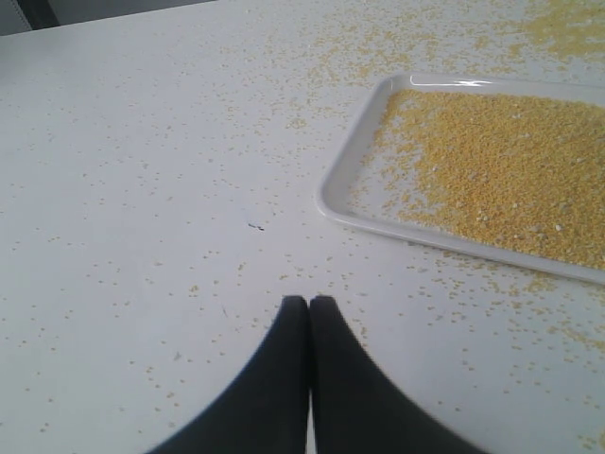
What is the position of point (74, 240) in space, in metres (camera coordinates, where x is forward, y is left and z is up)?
(0.341, 0.165, -0.025)

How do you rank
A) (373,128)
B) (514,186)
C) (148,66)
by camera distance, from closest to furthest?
(514,186), (373,128), (148,66)

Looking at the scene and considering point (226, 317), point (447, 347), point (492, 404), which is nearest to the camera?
point (492, 404)

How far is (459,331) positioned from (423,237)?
2.53 inches

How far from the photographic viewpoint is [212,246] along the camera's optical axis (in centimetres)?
31.8

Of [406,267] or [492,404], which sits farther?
[406,267]

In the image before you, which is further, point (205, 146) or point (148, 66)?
point (148, 66)

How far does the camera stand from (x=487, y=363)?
23.5 centimetres

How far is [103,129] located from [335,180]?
24.4 cm

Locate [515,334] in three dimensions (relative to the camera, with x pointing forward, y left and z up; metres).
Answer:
(0.244, -0.111, -0.066)

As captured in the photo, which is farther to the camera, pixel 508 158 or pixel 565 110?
pixel 565 110

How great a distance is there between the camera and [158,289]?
0.297 m

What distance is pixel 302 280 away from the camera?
287 millimetres

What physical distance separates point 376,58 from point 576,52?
18.0 cm

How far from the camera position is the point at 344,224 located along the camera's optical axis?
1.029ft

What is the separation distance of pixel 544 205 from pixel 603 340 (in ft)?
0.297

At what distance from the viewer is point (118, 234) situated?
33.9 centimetres

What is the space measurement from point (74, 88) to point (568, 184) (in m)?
0.489

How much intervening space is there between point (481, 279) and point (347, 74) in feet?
0.858

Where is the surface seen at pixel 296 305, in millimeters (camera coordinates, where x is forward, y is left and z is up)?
(110, 1, -23)

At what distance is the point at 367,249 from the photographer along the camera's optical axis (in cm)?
29.7

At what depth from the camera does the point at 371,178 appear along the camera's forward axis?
34.2cm

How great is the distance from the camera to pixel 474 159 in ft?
1.108
